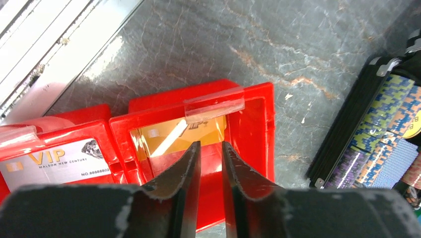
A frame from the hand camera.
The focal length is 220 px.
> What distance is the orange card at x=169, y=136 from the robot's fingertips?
0.082 meters
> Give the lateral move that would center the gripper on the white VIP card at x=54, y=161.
0.143 meters to the left
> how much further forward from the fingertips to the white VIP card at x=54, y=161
0.014 meters
